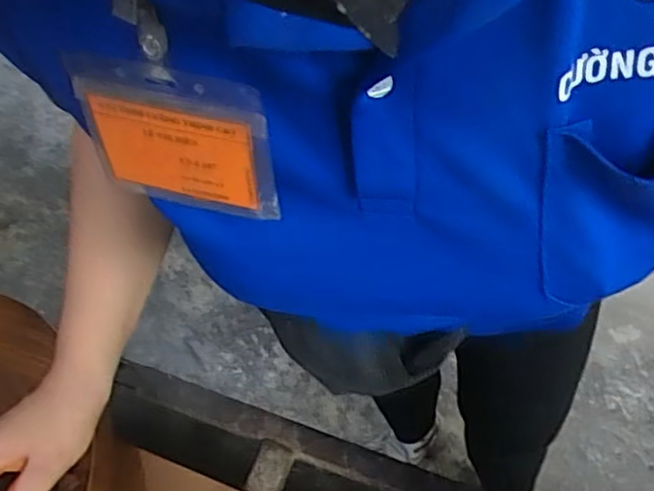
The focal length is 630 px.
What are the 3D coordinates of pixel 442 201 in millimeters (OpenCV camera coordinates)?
(53, -20, 288)

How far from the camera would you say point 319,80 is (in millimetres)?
252

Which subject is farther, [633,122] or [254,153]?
[254,153]

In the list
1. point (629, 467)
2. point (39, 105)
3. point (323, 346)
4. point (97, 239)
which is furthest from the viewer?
point (39, 105)

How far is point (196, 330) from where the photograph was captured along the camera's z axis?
60.22 inches

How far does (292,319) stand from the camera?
1.837 ft

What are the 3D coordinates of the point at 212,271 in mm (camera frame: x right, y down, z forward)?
(-71, 16, 387)

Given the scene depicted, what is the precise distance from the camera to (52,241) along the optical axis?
171.3 centimetres

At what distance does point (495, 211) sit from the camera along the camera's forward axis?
0.285 m

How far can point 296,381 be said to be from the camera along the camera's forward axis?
1433 millimetres

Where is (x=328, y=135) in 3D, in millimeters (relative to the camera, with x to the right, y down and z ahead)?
(1, -48, 274)

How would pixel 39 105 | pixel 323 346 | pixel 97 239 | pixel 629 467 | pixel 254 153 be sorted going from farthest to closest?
pixel 39 105, pixel 629 467, pixel 323 346, pixel 97 239, pixel 254 153

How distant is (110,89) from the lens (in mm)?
292

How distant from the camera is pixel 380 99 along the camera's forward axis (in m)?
0.256

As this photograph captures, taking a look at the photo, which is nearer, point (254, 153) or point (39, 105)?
point (254, 153)

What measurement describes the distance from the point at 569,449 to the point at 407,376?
0.941 meters

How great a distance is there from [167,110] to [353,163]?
0.091 m

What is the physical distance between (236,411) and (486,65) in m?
0.521

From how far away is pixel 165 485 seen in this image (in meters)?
0.615

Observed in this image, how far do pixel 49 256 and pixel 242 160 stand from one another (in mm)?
1565

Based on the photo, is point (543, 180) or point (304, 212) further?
point (304, 212)

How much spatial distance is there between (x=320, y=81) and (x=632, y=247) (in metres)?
0.163

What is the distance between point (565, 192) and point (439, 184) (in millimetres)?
54
